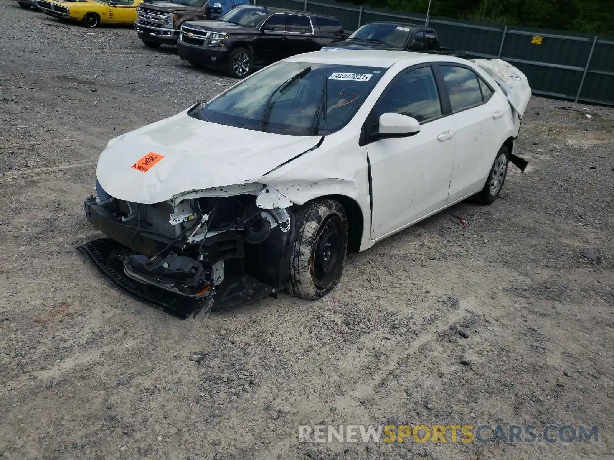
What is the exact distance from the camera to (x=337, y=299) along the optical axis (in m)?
4.26

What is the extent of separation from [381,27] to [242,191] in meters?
11.3

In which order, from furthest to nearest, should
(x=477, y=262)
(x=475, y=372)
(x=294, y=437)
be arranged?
(x=477, y=262) > (x=475, y=372) > (x=294, y=437)

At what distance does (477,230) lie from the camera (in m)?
5.84

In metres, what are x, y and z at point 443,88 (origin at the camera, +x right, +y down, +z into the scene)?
(1.32, -1.36, 5.23)

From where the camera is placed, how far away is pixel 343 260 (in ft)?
14.4

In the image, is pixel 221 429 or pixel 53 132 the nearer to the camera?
pixel 221 429

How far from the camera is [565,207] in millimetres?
6688

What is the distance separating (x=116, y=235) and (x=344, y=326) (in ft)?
5.90

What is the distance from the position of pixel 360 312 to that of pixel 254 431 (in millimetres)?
1429

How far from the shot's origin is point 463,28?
1800 centimetres

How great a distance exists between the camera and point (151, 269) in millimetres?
3678

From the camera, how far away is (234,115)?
4.66m

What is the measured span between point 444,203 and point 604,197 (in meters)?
3.13

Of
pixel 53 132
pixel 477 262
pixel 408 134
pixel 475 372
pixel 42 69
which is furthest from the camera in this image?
pixel 42 69

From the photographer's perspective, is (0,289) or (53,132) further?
(53,132)

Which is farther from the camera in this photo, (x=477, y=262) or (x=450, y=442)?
(x=477, y=262)

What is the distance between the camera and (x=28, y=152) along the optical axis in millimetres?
6969

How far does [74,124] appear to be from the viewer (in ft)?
27.8

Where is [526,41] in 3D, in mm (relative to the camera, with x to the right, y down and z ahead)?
(6771, -5801, 16750)

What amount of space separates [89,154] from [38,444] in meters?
5.12

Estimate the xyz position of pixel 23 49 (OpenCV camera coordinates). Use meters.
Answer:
(-7.38, -4.71, 14.17)

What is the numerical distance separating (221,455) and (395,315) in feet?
5.92
